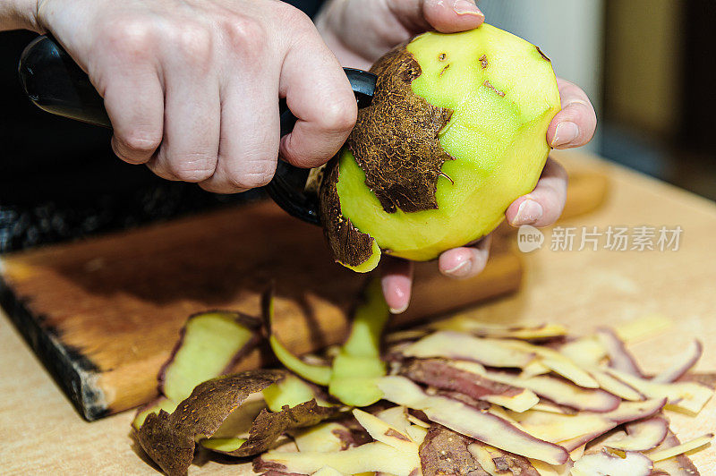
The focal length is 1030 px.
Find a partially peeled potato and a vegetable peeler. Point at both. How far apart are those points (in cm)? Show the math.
Partially peeled potato: at (439, 146), depth ≈ 42.6 cm
Vegetable peeler: at (88, 107), depth ≈ 41.4 cm
Offset in the image plane ≈ 14.3 cm
Depth offset = 42.6 - 41.4 = 1.2 cm
Straight-line distance = √(offset in the image plane² + depth offset²) = √(14.3² + 1.2²) = 14.4 cm
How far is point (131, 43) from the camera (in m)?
0.388
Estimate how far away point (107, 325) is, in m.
0.524
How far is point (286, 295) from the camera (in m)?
0.557
